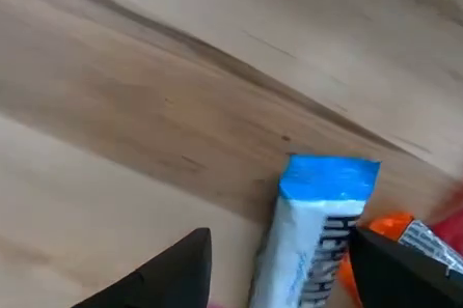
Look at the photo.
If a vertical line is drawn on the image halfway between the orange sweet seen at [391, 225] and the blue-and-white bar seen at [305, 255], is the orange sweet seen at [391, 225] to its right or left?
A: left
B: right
B: right

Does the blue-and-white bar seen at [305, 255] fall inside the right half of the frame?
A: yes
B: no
A: yes

